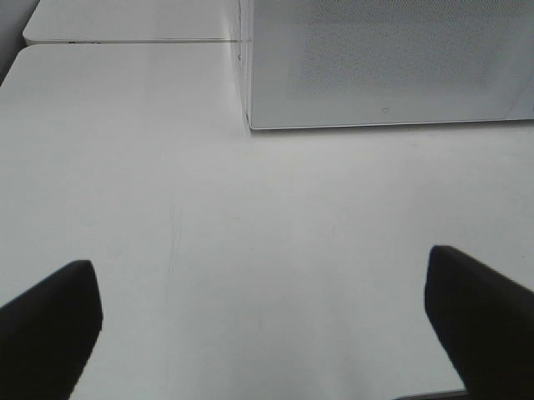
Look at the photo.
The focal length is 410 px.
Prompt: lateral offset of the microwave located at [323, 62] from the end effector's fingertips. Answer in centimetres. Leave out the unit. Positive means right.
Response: 7.0

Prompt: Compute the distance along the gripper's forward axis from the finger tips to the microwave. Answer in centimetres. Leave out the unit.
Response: 37.9

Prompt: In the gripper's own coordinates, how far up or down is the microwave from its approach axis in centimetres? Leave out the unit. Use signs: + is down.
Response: -3.3

